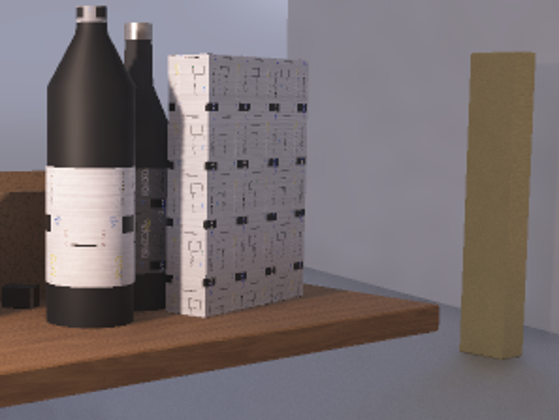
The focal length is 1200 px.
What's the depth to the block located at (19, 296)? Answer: 124 centimetres
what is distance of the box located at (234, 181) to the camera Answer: 125 centimetres
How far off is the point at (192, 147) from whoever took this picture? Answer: 122 centimetres
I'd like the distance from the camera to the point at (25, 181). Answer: 171 centimetres
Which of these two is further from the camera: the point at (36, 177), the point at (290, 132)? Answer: the point at (36, 177)
